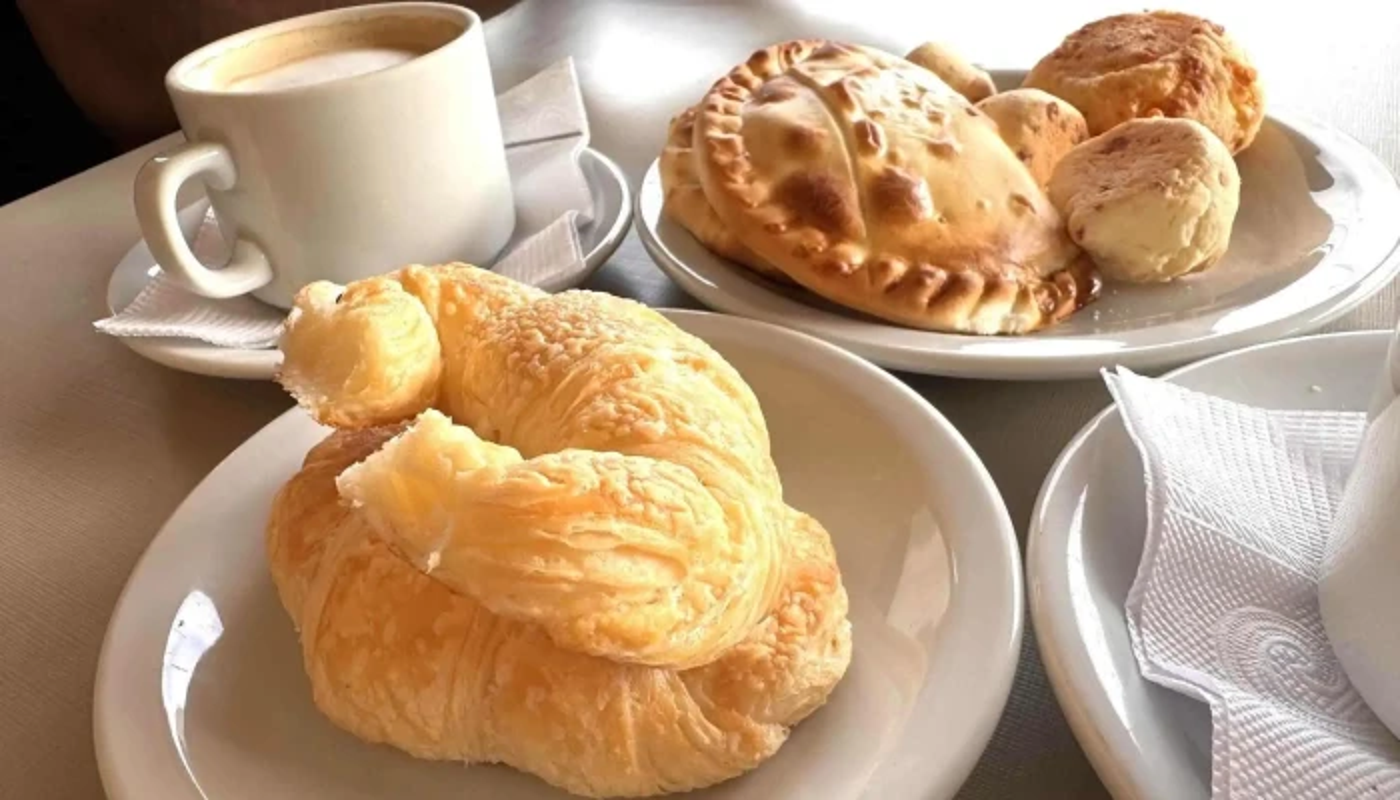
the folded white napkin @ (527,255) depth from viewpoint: 37 centimeters
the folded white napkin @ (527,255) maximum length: 14 centimeters
